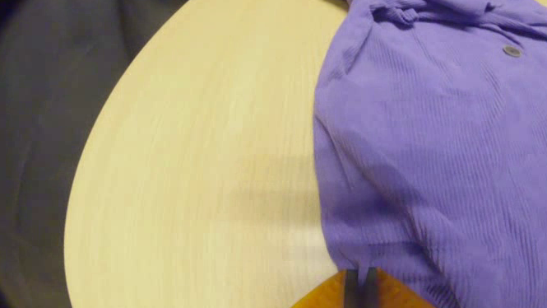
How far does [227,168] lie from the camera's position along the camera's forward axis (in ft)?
0.638

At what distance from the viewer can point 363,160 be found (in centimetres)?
15.2

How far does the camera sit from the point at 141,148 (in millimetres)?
245

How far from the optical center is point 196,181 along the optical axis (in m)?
0.198

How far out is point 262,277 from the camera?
0.476 ft

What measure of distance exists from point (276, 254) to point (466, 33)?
0.306 meters

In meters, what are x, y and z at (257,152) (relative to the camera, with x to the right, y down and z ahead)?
(-0.012, -0.001, 0.193)

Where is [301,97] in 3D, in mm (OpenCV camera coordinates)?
(21, -52, 211)

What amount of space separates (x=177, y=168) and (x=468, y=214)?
0.216 meters

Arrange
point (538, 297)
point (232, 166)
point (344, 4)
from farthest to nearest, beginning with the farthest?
point (344, 4), point (232, 166), point (538, 297)

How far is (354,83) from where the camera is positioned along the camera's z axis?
0.193 m

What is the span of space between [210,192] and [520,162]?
224mm

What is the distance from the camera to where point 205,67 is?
0.933 ft

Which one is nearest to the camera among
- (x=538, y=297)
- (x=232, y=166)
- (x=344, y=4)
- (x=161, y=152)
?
(x=538, y=297)

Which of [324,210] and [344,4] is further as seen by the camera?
[344,4]

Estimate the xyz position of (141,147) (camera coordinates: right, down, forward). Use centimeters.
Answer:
(-13.8, -0.9, 24.6)

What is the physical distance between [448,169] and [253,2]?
410mm

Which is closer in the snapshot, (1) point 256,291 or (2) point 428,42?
(1) point 256,291

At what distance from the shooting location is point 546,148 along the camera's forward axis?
0.379 ft

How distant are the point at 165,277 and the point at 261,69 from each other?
0.219 meters

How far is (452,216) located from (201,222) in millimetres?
165

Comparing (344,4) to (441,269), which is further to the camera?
(344,4)

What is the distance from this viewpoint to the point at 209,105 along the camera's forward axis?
0.791 ft
